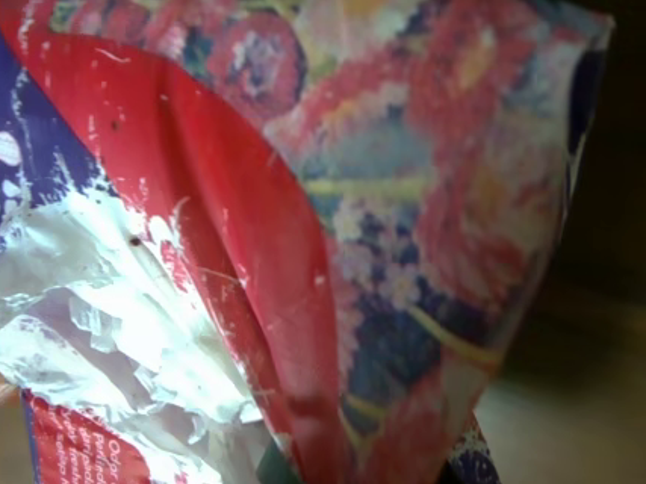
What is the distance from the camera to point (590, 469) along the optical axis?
0.135 m

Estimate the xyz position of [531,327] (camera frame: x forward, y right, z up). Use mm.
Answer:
(127, 55, -22)

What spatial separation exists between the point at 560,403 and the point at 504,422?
0.059 feet

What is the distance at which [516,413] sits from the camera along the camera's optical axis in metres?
0.138

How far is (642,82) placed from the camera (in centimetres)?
9.6

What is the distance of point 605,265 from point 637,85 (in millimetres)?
41

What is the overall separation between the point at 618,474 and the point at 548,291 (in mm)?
58

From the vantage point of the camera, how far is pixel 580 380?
0.126 metres

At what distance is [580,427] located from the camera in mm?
131

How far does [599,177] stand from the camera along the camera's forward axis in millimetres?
106

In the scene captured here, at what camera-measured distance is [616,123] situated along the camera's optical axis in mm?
101

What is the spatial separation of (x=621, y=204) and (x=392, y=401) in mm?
76

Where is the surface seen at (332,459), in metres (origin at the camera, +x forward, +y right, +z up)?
(0.063, 0.001, -0.028)

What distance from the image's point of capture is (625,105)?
0.324 ft

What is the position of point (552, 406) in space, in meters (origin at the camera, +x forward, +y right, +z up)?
(0.132, 0.063, -0.045)

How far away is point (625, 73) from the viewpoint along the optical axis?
97mm
